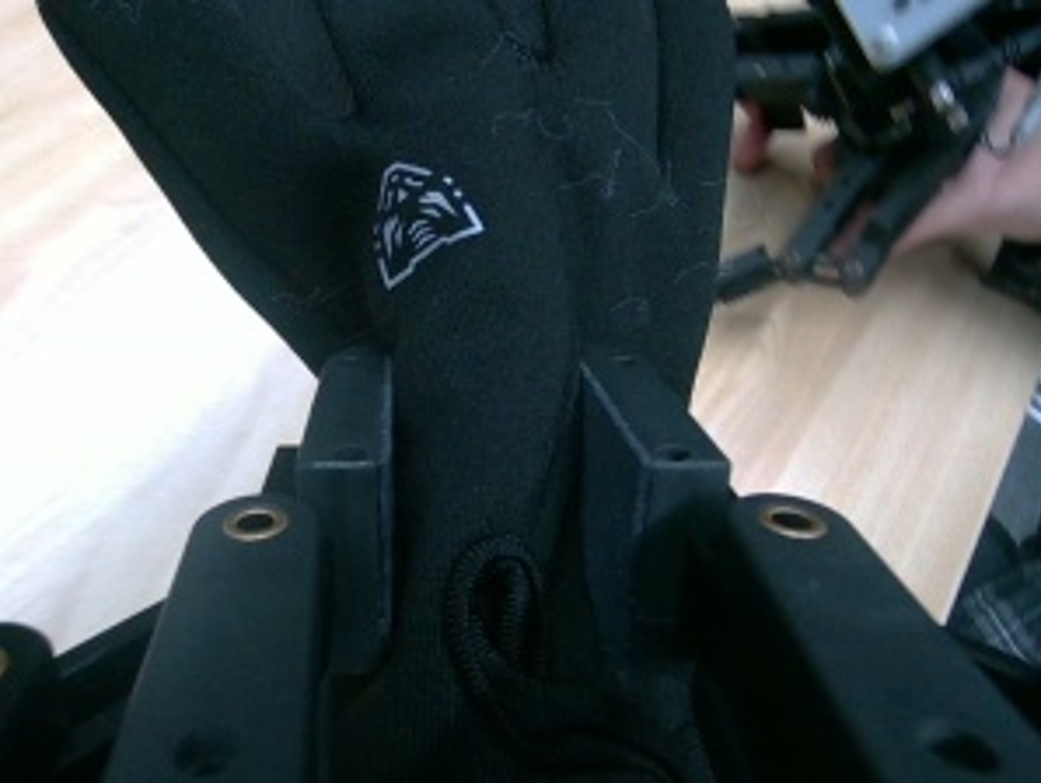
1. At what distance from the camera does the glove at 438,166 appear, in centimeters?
10.4 cm
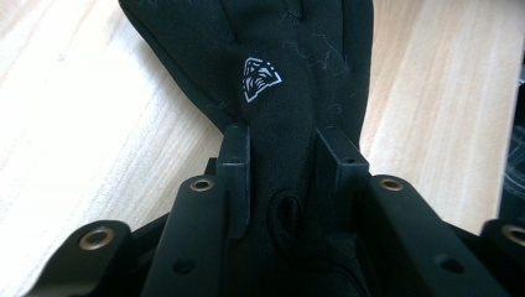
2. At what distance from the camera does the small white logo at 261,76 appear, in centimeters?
10.1 cm
